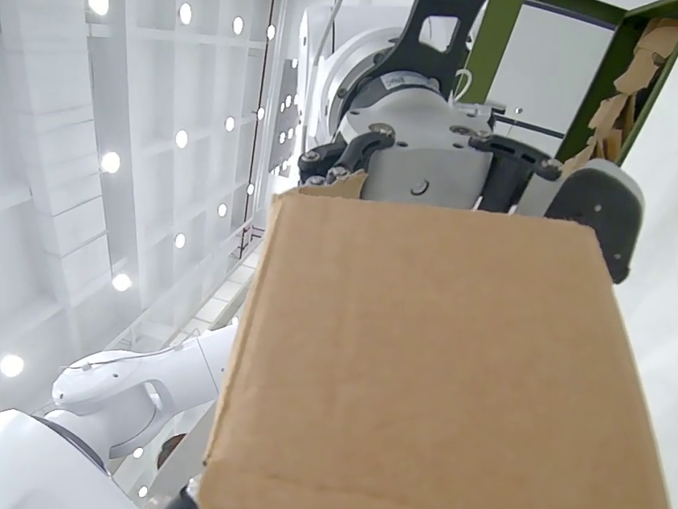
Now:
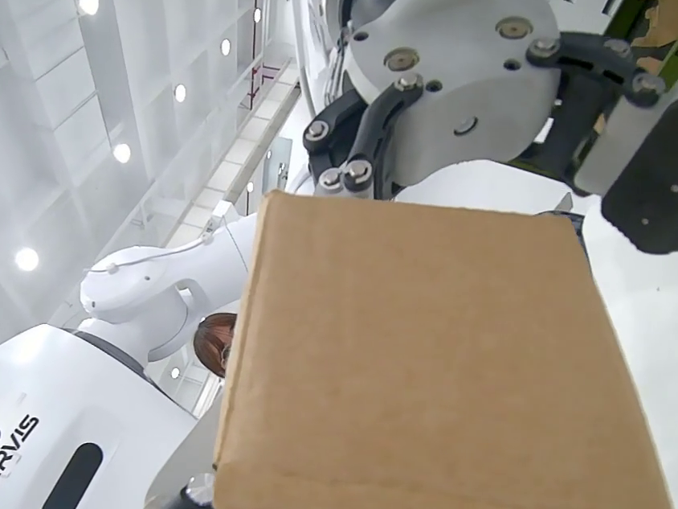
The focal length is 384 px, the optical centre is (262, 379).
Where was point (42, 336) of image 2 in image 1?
[7, 419]
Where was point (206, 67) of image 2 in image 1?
[204, 223]
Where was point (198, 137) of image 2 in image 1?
[192, 275]
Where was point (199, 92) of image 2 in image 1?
[196, 242]
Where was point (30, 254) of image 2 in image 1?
[16, 361]
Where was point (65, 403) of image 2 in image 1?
[14, 482]
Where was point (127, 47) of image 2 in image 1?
[138, 199]
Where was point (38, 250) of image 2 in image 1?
[25, 358]
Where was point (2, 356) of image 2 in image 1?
out of view
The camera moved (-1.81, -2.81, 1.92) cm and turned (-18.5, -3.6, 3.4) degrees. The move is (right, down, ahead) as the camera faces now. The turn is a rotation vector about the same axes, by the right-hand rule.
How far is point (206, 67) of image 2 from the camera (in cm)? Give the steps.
Same point in image 1: (204, 223)
Lens distortion: too large to triangulate
Depth ≈ 495.7 cm
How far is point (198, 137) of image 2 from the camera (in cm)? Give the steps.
Same point in image 1: (192, 275)
Lens distortion: small
Without the rotation = (192, 275) rotated by (18.5, 3.6, -3.4) degrees = (197, 130)
Shift in y = 130 - 137 = -7 px, too small to triangulate
Depth ≈ 523.9 cm
